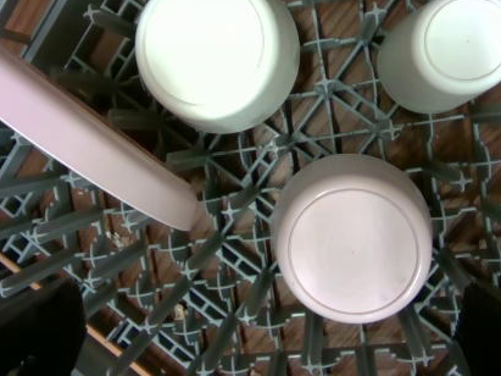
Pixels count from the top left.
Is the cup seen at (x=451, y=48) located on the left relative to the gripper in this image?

No.

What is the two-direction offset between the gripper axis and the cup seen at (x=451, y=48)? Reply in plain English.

Aligning the claw with the cup seen at (x=451, y=48) in gripper coordinates takes 97 millimeters right and 35 millimeters up.

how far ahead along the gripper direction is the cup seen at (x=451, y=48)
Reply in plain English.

Moving straight along its axis, the tool tip reaches the level of the cup seen at (x=451, y=48) after 147 millimeters.

